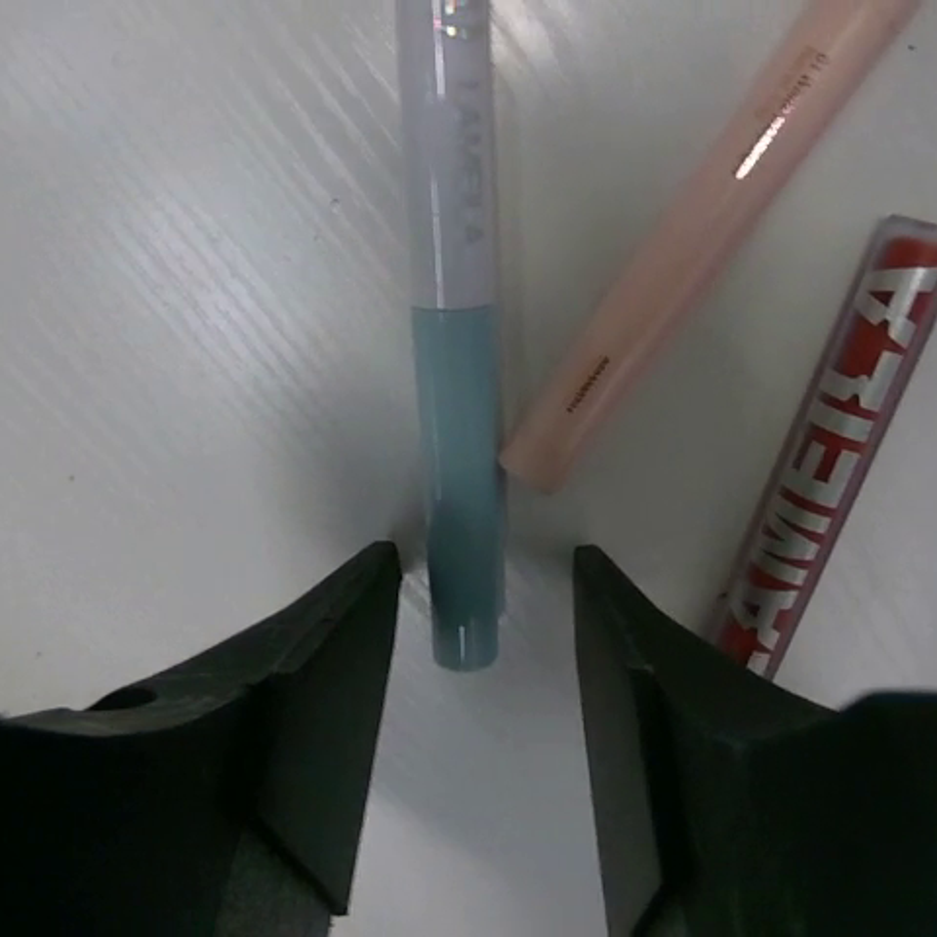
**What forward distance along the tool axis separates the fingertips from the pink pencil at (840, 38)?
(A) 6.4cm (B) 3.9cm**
B

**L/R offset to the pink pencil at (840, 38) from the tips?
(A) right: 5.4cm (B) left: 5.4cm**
A

